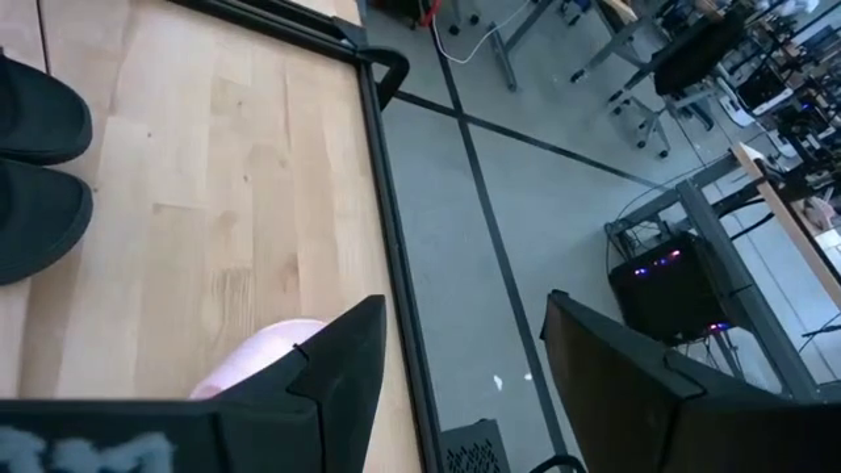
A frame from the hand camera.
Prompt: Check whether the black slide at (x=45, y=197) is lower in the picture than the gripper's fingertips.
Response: No.

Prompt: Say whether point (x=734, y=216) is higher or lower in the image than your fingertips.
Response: Higher.

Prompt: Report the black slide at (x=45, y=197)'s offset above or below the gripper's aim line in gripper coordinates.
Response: Down by 24 millimetres.

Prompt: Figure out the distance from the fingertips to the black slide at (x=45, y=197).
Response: 352 millimetres.

